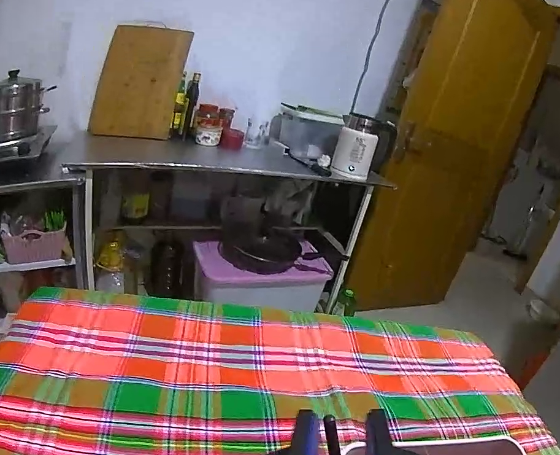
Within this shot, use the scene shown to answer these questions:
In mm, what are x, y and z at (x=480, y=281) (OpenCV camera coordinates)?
(1593, 378, 2691)

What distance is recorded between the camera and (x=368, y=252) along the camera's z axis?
1706 mm

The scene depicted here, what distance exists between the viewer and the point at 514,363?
174.0 centimetres

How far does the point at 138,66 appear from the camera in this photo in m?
1.29

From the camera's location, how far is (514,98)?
64.33 inches

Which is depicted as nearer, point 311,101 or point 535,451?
point 535,451

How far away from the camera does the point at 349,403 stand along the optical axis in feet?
1.25

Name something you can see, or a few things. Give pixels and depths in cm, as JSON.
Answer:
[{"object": "plaid tablecloth", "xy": [166, 398], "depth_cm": 34.9}, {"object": "steel counter", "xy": [211, 156], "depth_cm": 129.3}]

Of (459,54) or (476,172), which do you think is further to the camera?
(476,172)

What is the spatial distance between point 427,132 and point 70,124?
57.89 inches

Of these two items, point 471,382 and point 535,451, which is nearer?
point 535,451

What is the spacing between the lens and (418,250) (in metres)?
1.86

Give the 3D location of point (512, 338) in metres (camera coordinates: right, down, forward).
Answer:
(1.479, 0.649, 1.999)

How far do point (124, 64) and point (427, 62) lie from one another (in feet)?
3.85

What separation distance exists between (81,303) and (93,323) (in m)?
0.05

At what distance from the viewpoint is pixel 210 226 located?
60.96 inches

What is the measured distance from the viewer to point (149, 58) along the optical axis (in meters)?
1.30

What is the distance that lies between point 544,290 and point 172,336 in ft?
10.16
